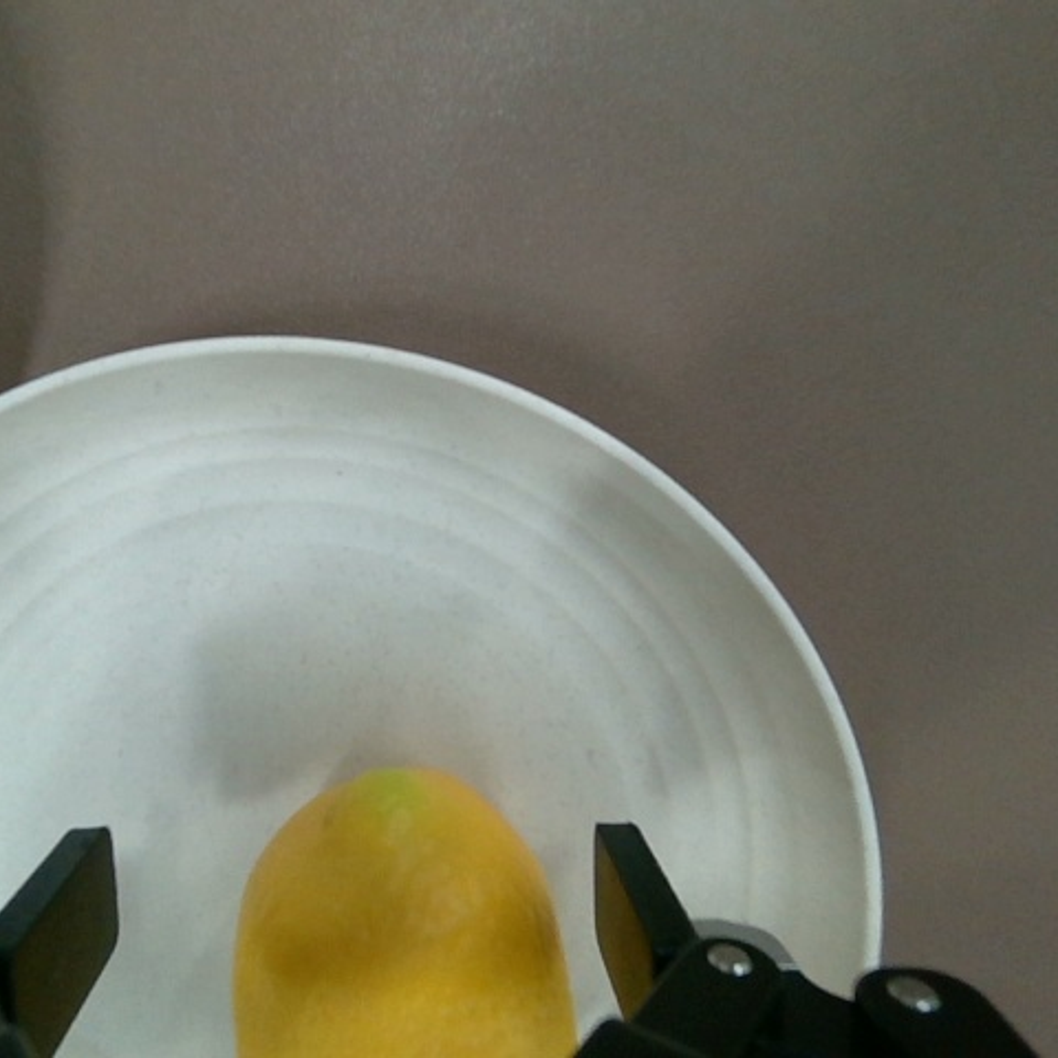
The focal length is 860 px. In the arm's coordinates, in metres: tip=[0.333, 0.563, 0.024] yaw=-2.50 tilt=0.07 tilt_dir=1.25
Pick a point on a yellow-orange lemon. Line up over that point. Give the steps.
Yellow-orange lemon: at (406, 935)
Going straight down, the gripper lands at: (355, 842)
Error right in the picture: about 0.011 m
Error up in the picture: about -0.002 m
Picture right, in the arm's axes = (cos(yaw), sin(yaw)) = (cos(-2.50), sin(-2.50)) = (-0.801, -0.598)
Picture up, in the arm's axes = (-sin(yaw), cos(yaw)) = (0.598, -0.801)
Move = error right * picture right + error up * picture up = 0.011 * (-0.801, -0.598) + (-0.002) * (0.598, -0.801) = (-0.010, -0.005) m
Goal = tip + move = (0.333, 0.563) + (-0.010, -0.005) = (0.323, 0.558) m
Distance to move = sqrt((-0.010)^2 + (-0.005)^2) = 0.011 m
Lined up before moving (within 0.02 m)? 0.011 < 0.02, so yes
